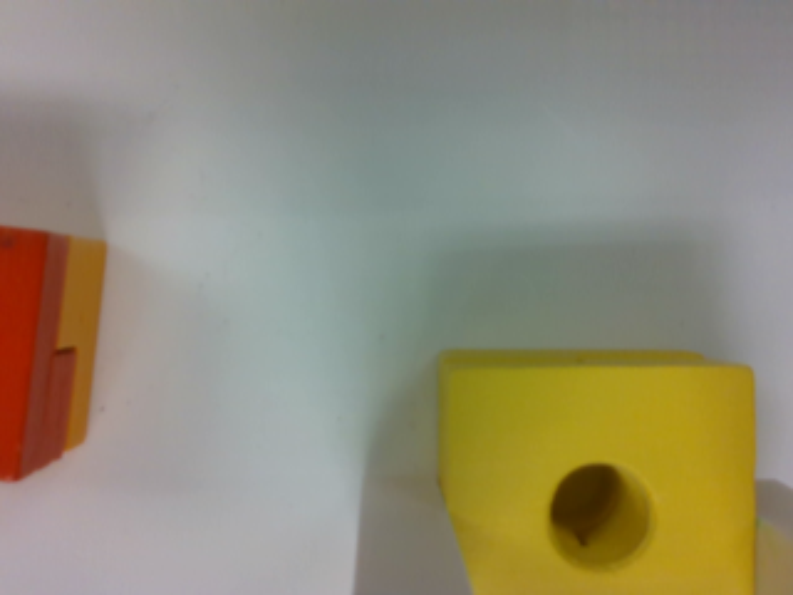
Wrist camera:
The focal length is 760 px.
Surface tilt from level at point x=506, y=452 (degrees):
6
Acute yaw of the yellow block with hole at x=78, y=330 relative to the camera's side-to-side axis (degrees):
83
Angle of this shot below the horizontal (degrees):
87
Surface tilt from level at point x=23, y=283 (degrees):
3
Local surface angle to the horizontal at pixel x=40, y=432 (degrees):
89
